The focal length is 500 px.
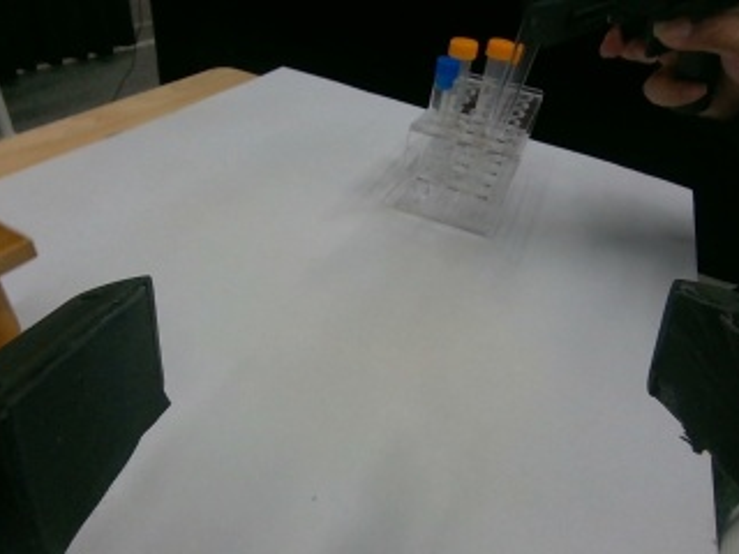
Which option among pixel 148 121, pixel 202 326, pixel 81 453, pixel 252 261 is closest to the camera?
pixel 81 453

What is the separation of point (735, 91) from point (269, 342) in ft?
1.123

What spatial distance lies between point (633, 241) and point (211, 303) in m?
0.344

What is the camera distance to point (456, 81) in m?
0.366

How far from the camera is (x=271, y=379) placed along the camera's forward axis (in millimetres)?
263

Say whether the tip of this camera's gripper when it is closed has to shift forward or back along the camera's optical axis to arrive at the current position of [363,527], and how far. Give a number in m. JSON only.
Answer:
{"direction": "forward", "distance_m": 0.097}

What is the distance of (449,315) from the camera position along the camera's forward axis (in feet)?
1.057

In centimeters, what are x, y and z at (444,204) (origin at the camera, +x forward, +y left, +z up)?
(40.1, -6.0, 5.8)

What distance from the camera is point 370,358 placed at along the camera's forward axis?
0.284 m

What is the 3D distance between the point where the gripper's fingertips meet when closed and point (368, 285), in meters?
0.221

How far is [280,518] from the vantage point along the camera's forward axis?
208mm

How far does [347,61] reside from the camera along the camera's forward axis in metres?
1.149

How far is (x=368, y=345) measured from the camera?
0.293 meters

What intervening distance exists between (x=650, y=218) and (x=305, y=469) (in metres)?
0.394

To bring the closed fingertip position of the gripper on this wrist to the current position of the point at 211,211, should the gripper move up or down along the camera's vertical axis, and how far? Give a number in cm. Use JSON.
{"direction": "up", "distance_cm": 5.8}

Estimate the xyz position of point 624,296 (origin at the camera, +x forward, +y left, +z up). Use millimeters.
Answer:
(362, -183, -14)

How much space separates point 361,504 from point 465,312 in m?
0.147

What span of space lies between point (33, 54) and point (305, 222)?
7.478 ft

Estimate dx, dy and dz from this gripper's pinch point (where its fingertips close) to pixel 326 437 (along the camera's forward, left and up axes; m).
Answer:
(0.128, 0.028, -0.070)

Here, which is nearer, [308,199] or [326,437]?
[326,437]

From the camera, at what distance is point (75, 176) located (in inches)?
15.32

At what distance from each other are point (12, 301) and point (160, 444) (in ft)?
0.447

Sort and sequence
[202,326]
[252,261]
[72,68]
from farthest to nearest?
[72,68] > [252,261] > [202,326]

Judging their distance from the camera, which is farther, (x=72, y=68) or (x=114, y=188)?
(x=72, y=68)

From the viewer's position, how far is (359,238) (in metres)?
0.374

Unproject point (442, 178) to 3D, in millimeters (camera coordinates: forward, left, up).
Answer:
(395, -57, 77)

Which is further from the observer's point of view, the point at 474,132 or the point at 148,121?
the point at 148,121
